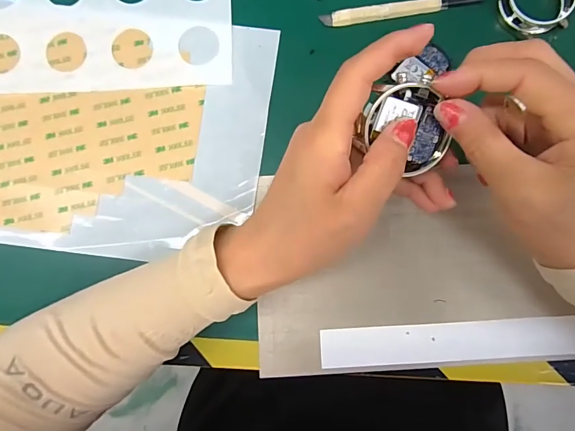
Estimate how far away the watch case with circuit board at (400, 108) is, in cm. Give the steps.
Opposite edges: (406, 82), (406, 178)
Actual size: about 4.6 cm
Size in the image = 178 - 82 = 96 px
Focal length: about 390 px
Distance = focal length * actual size / size in the image = 390 * 4.6 / 96 = 18.7 cm
